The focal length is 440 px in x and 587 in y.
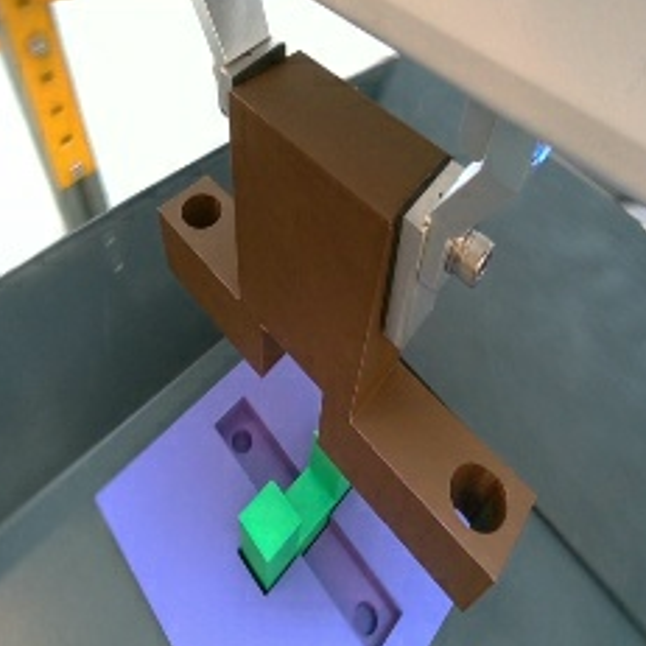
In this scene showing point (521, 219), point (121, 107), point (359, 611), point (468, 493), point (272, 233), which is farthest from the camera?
point (521, 219)

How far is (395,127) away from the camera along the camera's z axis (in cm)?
12.5

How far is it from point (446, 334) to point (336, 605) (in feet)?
0.763

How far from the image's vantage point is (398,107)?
487mm

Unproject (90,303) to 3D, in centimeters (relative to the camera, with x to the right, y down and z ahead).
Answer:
(-19.5, -1.2, 35.7)

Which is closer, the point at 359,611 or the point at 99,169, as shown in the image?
the point at 359,611

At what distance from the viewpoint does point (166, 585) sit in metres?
0.306

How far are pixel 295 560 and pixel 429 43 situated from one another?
11.99 inches

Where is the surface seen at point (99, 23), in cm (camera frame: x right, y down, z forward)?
(-17.4, -17.4, 33.1)

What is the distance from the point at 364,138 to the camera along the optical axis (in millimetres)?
120

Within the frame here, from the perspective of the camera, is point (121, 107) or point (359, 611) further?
point (121, 107)

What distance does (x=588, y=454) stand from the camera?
1.313ft

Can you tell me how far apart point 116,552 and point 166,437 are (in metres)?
0.087

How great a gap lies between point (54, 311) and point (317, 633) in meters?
0.273

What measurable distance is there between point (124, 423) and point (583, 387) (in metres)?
0.431

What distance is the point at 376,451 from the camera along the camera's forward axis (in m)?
0.154

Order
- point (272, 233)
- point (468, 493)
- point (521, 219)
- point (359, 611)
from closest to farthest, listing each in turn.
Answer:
1. point (272, 233)
2. point (468, 493)
3. point (359, 611)
4. point (521, 219)

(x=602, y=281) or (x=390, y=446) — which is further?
(x=602, y=281)

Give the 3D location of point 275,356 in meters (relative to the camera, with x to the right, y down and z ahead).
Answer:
(-0.022, 0.012, 0.202)

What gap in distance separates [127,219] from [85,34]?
10.7cm

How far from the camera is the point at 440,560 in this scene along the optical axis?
0.500ft

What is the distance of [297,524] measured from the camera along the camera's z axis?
0.936ft

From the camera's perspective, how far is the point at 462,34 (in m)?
0.074
